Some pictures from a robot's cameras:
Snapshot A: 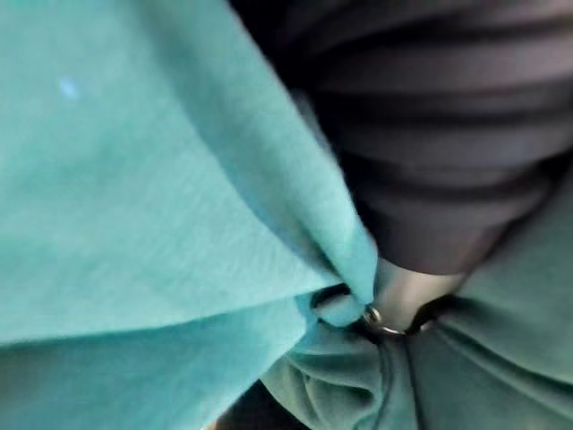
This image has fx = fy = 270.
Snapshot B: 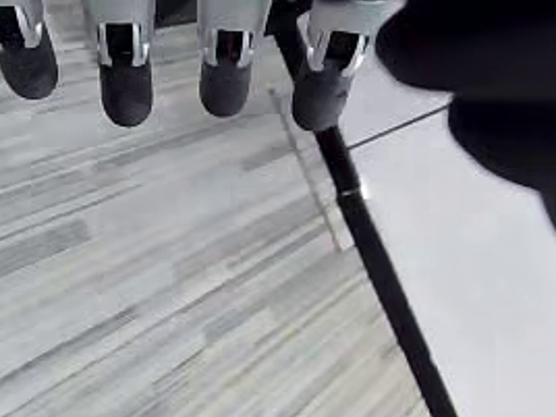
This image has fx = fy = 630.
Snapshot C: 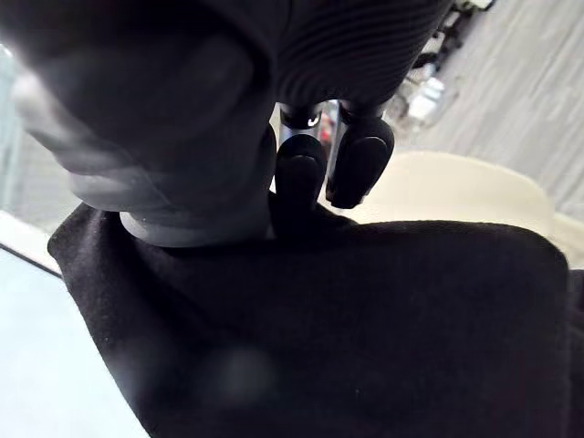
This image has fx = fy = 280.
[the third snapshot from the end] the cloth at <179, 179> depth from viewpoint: 56 mm
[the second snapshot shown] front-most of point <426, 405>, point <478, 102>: point <478, 102>
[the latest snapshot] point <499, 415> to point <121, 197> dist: 107 mm
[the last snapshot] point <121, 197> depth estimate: 62 mm
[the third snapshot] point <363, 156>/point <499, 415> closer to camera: point <499, 415>
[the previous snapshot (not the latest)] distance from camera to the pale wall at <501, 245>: 1102 mm
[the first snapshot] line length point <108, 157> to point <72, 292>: 26 mm
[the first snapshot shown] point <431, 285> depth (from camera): 81 mm
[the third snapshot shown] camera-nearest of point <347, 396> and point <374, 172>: point <347, 396>
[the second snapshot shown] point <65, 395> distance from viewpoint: 642 mm
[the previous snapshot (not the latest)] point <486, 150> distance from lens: 89 mm
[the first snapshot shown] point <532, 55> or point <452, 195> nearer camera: point <532, 55>
